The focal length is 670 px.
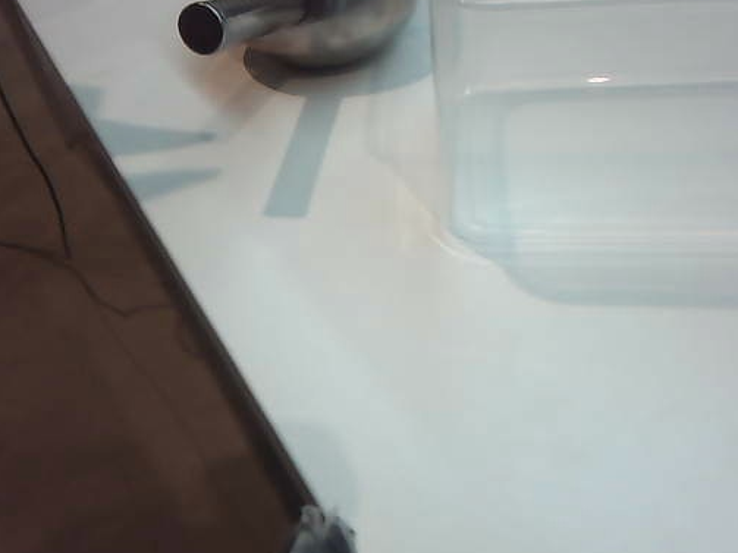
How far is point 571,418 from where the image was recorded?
20.9 cm

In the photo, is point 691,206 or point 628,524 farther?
point 691,206

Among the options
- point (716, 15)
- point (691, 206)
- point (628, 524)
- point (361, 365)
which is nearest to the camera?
point (628, 524)

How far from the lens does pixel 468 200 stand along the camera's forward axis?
0.963 feet

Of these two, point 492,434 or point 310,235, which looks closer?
point 492,434

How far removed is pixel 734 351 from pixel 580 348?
0.163ft

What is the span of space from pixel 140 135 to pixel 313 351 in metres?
0.18

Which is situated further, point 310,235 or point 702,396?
point 310,235

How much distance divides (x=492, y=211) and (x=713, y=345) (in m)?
0.10

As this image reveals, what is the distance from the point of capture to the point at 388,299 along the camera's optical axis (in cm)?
25.4

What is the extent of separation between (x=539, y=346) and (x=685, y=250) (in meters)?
0.08

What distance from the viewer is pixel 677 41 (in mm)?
375

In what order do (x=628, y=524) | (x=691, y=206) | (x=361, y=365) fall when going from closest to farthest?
(x=628, y=524)
(x=361, y=365)
(x=691, y=206)

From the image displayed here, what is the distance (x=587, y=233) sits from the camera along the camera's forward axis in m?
0.27

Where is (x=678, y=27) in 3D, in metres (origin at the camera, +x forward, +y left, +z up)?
(0.387, -0.179, 0.145)

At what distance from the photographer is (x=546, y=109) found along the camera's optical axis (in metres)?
0.34

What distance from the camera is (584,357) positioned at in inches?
8.88

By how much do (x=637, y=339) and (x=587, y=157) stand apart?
11.0 centimetres

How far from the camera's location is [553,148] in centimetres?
31.5

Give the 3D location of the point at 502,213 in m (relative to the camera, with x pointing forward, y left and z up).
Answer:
(0.285, -0.057, 0.027)

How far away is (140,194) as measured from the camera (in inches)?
12.50

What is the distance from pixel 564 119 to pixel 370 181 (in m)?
0.10

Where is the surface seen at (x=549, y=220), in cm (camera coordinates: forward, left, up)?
(27.9, -7.6, 2.3)
